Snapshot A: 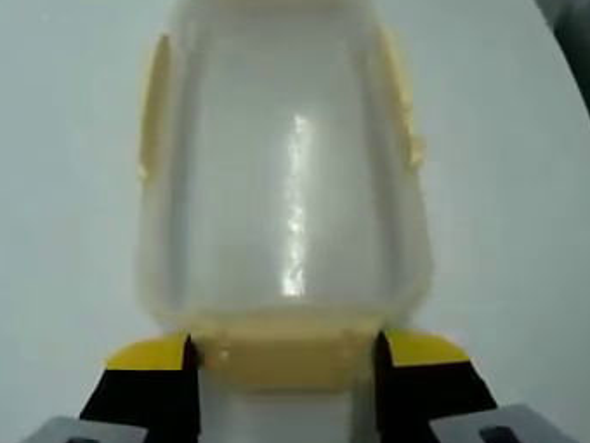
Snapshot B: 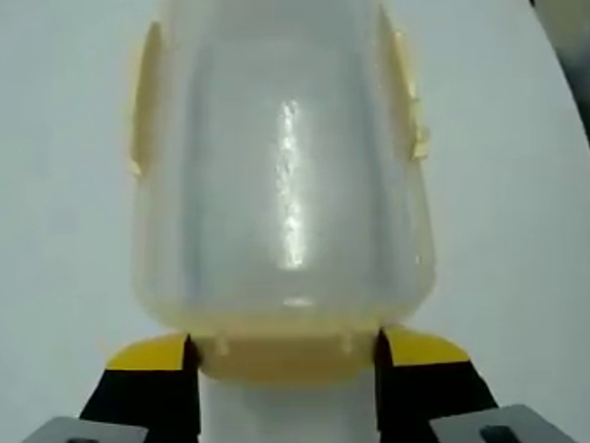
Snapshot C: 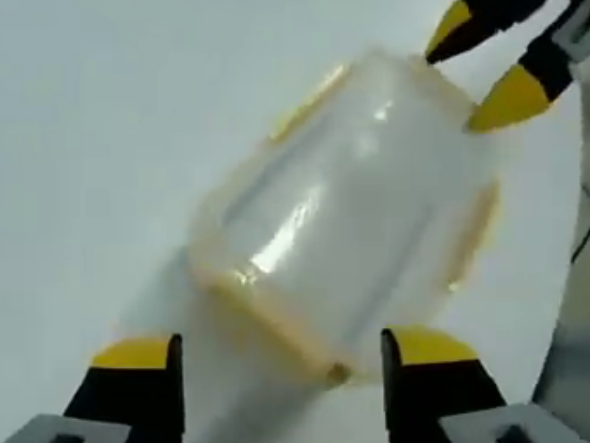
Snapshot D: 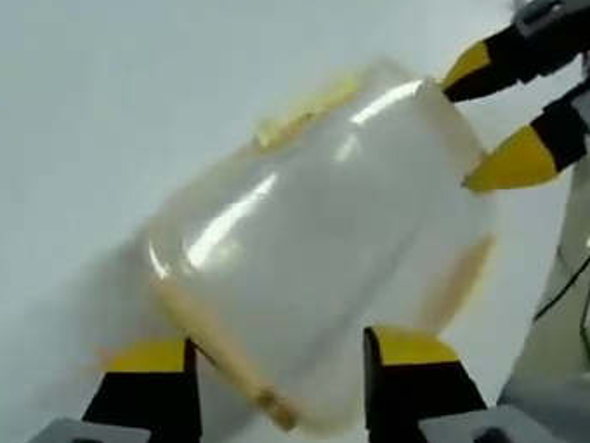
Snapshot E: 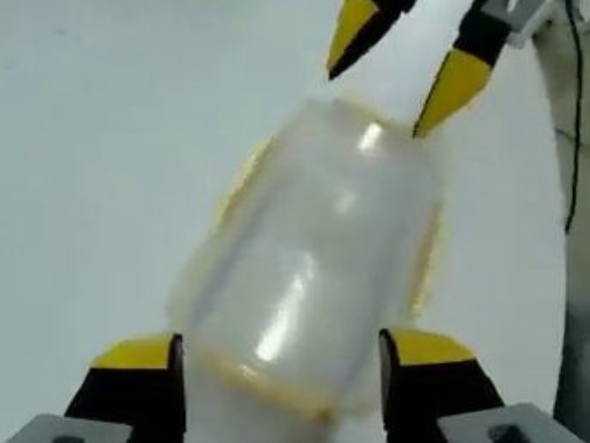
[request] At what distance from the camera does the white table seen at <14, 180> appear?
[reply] Roughly 0.242 m from the viewpoint.
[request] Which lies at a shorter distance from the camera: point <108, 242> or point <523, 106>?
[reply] Point <108, 242>, by the look of it.
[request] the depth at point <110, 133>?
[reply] Roughly 0.282 m.
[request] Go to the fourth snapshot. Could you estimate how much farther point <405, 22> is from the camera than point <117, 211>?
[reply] Close to 0.153 m.
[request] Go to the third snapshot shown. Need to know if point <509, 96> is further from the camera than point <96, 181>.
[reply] no
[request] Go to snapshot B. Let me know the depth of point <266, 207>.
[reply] Roughly 0.190 m from the viewpoint.
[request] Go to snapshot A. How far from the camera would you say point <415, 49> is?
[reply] It's about 0.202 m away.
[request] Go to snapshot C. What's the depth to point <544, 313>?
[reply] Point <544, 313> sits about 0.267 m away.
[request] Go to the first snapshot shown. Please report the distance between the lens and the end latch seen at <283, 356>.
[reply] 0.120 m or so.
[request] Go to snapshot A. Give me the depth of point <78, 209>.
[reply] Around 0.172 m.
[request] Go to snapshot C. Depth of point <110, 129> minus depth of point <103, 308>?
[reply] Point <110, 129> sits 0.033 m further back.
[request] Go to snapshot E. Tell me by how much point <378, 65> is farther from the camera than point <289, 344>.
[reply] Point <378, 65> is 0.160 m farther back.
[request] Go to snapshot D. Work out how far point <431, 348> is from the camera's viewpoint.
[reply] 0.096 m from the camera.
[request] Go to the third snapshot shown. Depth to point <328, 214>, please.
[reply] Roughly 0.235 m.
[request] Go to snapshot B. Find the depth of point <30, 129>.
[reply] Close to 0.215 m.
